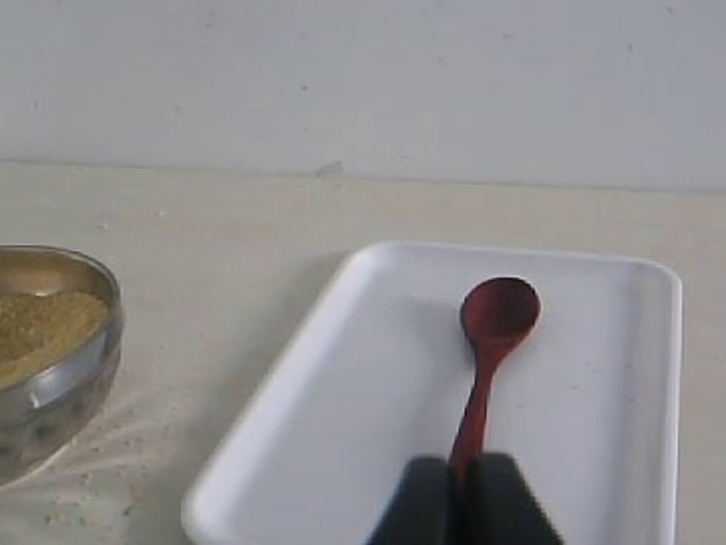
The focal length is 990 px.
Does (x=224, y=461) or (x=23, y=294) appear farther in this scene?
(x=23, y=294)

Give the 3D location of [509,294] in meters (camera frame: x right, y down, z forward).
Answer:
(0.078, 0.012, 0.525)

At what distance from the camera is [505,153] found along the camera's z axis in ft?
2.249

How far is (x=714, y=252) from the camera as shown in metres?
0.589

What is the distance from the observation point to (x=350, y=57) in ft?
2.222

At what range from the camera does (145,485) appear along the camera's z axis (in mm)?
445

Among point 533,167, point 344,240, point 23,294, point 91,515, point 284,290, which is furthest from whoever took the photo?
point 533,167

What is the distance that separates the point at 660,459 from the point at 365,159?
1.183 ft

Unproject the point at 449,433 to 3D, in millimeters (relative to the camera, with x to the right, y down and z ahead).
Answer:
(40, 74, 458)

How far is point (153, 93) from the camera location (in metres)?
0.730

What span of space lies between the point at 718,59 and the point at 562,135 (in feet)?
0.374

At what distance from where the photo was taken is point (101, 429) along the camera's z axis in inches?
19.05

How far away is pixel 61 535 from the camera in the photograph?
16.68 inches

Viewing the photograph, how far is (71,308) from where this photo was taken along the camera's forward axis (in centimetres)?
48.9

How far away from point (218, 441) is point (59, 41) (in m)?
0.381

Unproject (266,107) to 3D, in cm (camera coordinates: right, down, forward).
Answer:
(-6.8, -11.7, 71.4)

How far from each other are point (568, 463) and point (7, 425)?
231 millimetres

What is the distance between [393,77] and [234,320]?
0.218 metres

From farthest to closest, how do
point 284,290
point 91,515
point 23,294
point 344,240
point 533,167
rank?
point 533,167
point 344,240
point 284,290
point 23,294
point 91,515

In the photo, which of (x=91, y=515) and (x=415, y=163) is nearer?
(x=91, y=515)

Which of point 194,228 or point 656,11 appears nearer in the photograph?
point 656,11

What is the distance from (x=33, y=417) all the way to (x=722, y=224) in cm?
42.8

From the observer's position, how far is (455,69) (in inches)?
26.07
